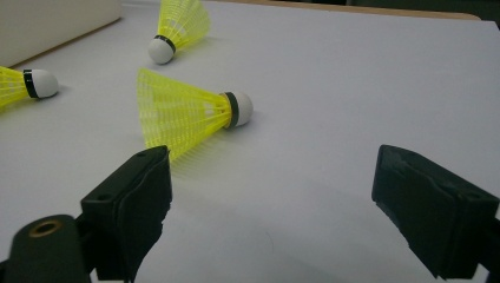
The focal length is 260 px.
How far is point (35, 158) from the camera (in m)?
0.190
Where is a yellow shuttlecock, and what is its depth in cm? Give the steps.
Location: (184, 112)
Edge pixels: (180, 154), (196, 87)
Size in pixels = sqrt((196 - 180)^2 + (154 - 87)^2) = 69 px
Real size: about 4.5 cm
Depth = focal length * real size / size in pixels = 260 * 4.5 / 69 = 17.0 cm
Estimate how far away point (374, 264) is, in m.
0.121
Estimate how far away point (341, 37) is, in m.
0.313
